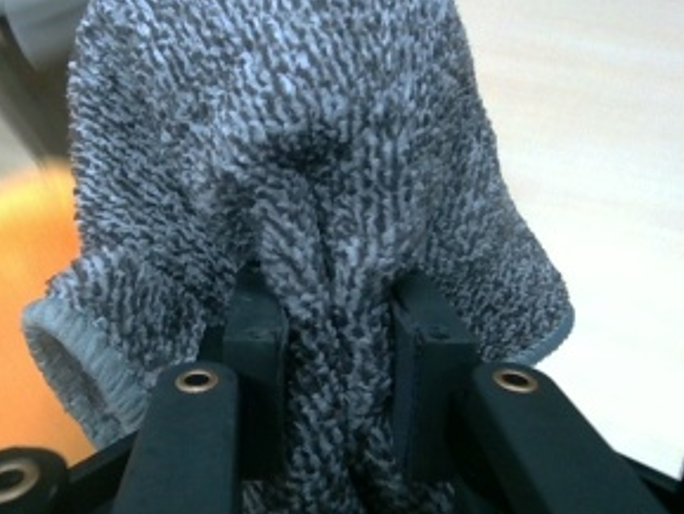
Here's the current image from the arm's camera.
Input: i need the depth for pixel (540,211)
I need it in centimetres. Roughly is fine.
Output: 29 cm
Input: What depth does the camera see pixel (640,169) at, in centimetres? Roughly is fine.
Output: 30 cm
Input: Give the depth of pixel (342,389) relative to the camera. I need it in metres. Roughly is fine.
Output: 0.08 m
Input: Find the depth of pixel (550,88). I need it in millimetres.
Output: 343 mm
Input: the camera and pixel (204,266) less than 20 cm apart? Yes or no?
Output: Yes
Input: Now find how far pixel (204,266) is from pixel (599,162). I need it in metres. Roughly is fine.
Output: 0.28 m
